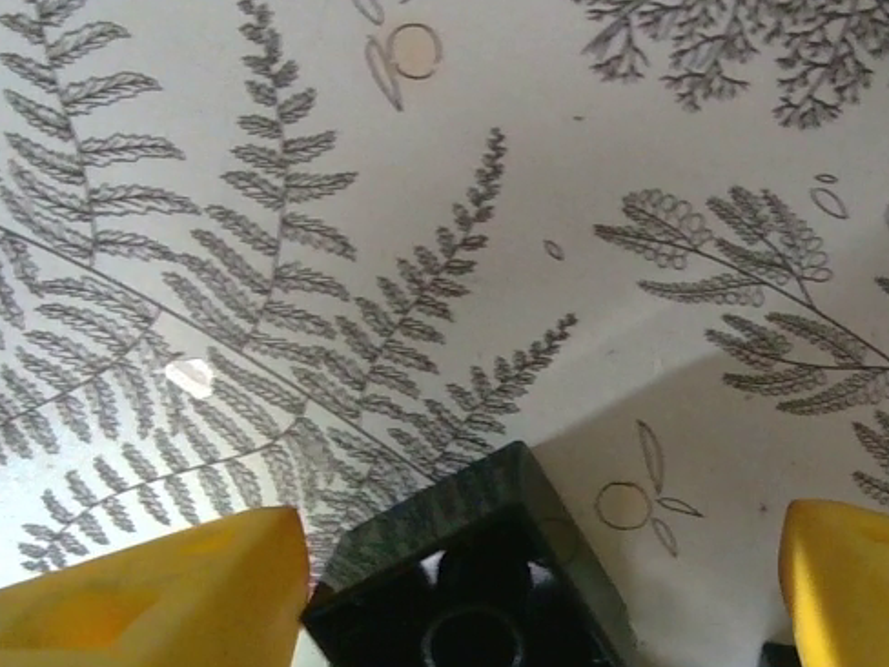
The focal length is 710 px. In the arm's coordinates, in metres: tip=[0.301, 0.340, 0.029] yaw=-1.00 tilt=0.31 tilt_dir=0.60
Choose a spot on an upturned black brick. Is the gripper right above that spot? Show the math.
Upturned black brick: pixel (476, 605)
Going straight down, the gripper lands at: (544, 538)
Error right in the picture ≈ -0.009 m
Error up in the picture ≈ -0.005 m
Picture right, in the arm's axes = (cos(yaw), sin(yaw)) = (cos(-1.00), sin(-1.00)) = (0.540, -0.841)
Picture up, in the arm's axes = (-sin(yaw), cos(yaw)) = (0.841, 0.540)
Move = error right · picture right + error up · picture up = -0.009 · (0.540, -0.841) + (-0.005) · (0.841, 0.540) = (-0.009, 0.005) m
New position = tip + move = (0.301, 0.340) + (-0.009, 0.005) = (0.292, 0.345) m
Distance to move = √((-0.009)² + 0.005²) = 0.010 m
Lined up (within 0.02 m)? 0.010 < 0.02, so yes
